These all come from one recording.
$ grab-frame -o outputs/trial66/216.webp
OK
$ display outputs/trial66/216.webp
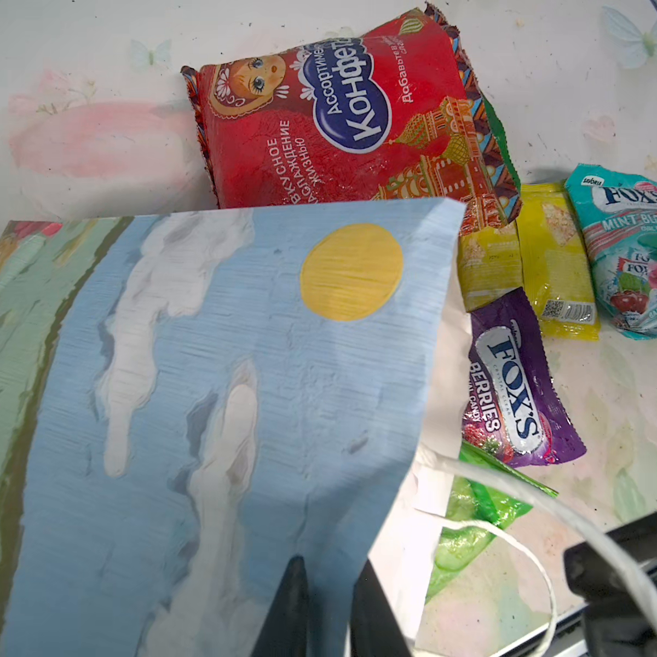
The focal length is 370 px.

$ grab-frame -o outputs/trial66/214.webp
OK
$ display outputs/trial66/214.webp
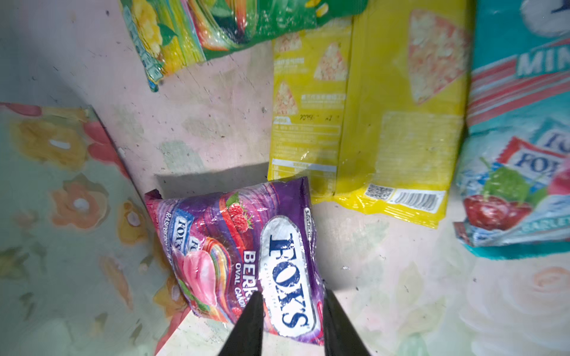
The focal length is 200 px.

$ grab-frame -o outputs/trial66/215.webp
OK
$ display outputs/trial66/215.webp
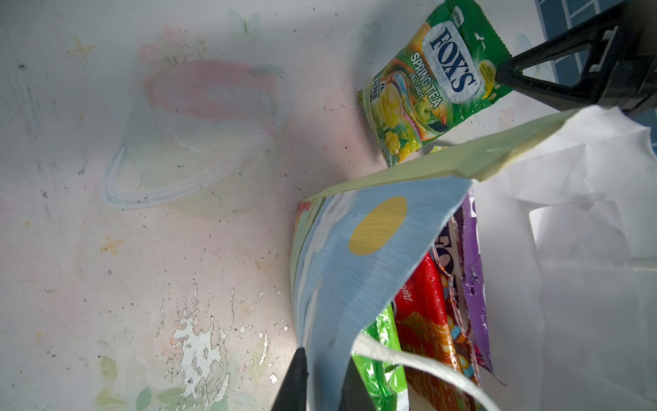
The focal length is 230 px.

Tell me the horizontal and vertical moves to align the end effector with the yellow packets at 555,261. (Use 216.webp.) Right by 20.2 cm and up by 0.8 cm.
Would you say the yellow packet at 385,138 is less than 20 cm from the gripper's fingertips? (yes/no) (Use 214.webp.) Yes.
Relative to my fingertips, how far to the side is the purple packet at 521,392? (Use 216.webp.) Right by 14.2 cm.
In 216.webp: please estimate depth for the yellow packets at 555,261 32.5 cm.
